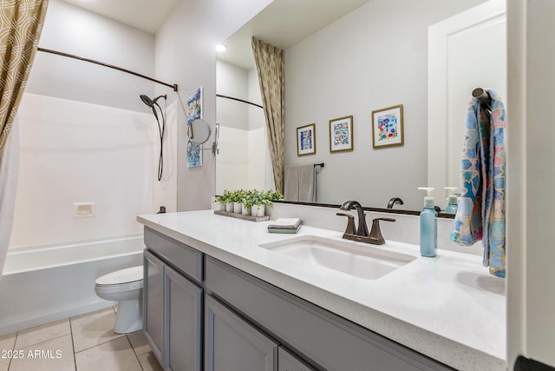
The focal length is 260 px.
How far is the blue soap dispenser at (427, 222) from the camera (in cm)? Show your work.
Opposite edges: (427, 186), (429, 257)
True size ≈ 22.3 cm
Apparent size = √((429 - 427)² + (257 - 186)²) = 71 px
Distance from the camera = focal length · true size / apparent size = 260 · 22.3 / 71 = 81.7 cm
